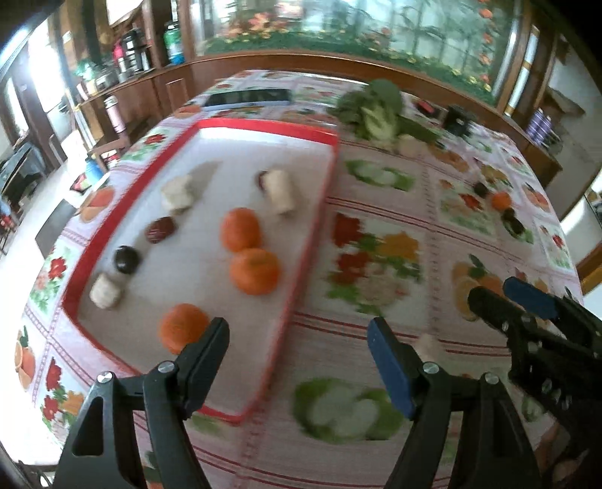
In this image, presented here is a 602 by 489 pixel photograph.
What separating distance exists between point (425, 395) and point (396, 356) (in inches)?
0.87

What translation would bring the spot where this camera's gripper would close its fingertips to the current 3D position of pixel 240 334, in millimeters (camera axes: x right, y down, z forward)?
(-40, 18, 23)

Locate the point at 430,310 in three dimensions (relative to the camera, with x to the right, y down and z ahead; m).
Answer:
(0.111, 0.043, 0.167)

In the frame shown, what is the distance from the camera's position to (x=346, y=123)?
1.000ft

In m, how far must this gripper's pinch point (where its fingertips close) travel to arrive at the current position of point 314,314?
0.038

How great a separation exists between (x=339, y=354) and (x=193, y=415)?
4.48 inches

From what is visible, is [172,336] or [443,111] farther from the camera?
[443,111]

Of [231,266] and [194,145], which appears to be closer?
[231,266]

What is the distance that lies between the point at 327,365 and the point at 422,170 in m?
0.266

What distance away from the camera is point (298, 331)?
0.520 feet

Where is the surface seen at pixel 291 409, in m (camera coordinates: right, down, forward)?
(-0.004, 0.099, 0.131)

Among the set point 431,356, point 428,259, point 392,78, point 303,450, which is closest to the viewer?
point 303,450

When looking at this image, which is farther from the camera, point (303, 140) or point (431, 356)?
point (303, 140)

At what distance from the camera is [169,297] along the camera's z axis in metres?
0.163

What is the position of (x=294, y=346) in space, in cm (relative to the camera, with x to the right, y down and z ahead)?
(-0.2, 6.1, 15.3)

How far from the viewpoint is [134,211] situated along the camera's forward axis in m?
0.205

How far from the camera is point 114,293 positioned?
14.5cm

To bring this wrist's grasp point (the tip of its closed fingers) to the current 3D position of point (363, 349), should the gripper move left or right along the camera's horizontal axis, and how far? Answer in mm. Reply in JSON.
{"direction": "right", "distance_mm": 48}

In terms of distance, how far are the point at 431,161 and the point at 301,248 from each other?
0.818 feet

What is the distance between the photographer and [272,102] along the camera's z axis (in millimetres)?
337

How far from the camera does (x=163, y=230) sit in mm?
180

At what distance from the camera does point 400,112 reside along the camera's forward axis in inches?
12.55

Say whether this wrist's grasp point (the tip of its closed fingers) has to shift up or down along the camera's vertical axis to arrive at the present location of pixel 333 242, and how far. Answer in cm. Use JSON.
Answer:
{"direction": "up", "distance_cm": 4.9}

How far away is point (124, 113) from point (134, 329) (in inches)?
63.04

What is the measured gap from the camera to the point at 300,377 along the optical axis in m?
0.142

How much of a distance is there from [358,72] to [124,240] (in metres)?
1.191

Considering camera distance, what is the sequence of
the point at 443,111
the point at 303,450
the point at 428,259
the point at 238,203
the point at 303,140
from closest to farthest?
1. the point at 303,450
2. the point at 428,259
3. the point at 238,203
4. the point at 303,140
5. the point at 443,111
